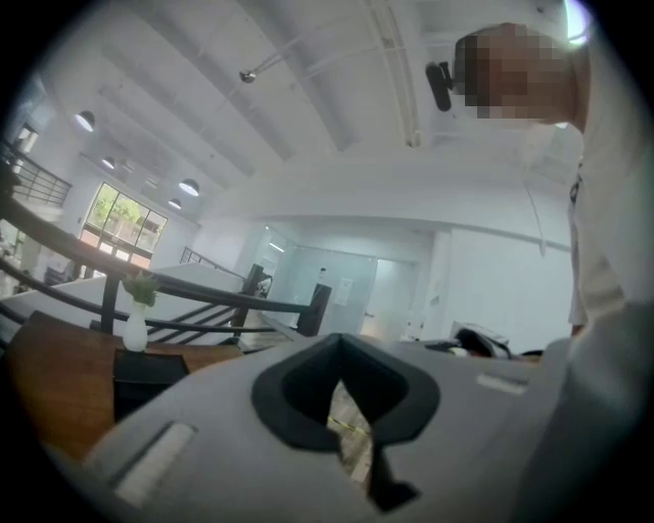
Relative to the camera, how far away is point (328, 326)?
3.820 metres

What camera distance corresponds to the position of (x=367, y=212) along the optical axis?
6.029ft

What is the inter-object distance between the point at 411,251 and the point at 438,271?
163.8cm

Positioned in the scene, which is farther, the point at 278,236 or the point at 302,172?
the point at 278,236

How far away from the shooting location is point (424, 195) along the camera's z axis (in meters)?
1.602

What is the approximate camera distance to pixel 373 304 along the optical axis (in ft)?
12.072

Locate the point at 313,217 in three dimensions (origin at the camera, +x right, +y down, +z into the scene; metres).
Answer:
(-0.339, -0.665, 2.302)

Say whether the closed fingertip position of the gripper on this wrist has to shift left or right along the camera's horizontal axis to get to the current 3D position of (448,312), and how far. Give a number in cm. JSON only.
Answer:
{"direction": "right", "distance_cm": 103.2}

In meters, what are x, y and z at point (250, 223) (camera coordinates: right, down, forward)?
(-2.095, -0.928, 3.510)

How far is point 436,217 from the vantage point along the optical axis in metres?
1.467

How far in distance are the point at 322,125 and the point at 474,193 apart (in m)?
2.445

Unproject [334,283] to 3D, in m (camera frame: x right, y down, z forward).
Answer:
(-0.020, 0.619, 4.129)

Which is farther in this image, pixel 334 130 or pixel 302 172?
pixel 302 172

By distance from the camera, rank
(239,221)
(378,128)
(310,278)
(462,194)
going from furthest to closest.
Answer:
(310,278)
(239,221)
(378,128)
(462,194)

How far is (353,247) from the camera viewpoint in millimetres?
4156

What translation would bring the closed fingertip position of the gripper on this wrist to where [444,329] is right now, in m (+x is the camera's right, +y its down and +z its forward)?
(0.984, 0.579, 1.073)

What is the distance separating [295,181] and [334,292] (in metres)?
2.817

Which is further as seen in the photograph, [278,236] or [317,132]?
[278,236]

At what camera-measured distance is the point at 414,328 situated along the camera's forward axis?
237.9cm

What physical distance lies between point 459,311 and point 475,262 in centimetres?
51.5

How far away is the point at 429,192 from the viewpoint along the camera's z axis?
5.209 feet

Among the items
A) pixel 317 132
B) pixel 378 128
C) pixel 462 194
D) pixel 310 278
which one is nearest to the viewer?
pixel 462 194

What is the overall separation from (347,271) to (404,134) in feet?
10.539

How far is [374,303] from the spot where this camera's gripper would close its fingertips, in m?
3.825

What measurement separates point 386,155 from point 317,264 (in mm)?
3269

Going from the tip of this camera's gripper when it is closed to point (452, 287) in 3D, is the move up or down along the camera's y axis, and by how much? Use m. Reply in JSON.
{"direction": "down", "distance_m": 0.204}

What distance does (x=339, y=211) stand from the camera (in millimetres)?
2026
